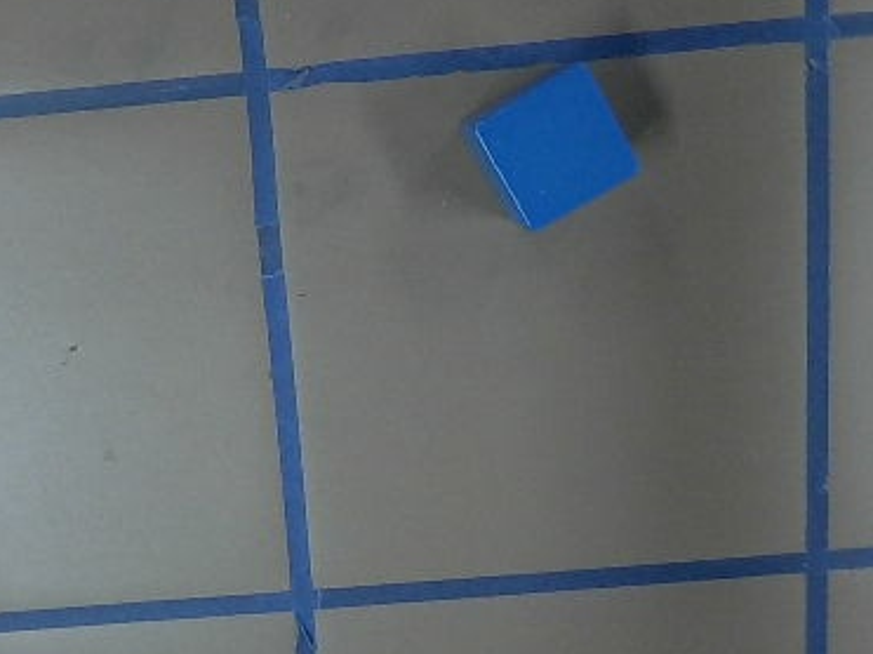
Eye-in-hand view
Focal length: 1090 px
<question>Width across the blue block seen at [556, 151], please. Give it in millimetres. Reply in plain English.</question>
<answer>Side to side, the width of the blue block seen at [556, 151] is about 51 millimetres.</answer>
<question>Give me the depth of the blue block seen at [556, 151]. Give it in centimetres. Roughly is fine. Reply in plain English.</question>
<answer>Relative to the camera, the blue block seen at [556, 151] sits at a depth of 42 centimetres.</answer>
